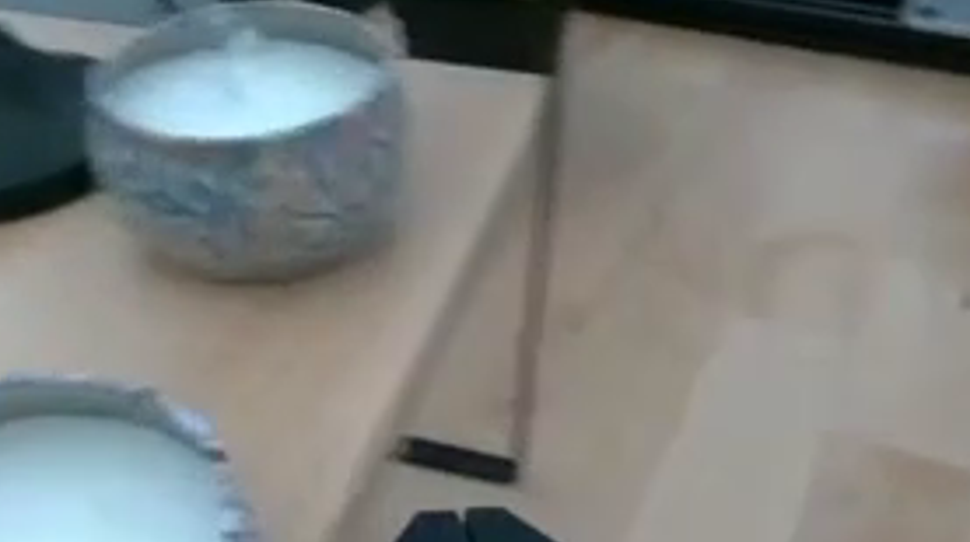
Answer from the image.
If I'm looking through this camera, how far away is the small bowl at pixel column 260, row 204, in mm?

Estimated at 204 mm.

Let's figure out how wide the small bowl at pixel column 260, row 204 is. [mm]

Somewhere near 59 mm.

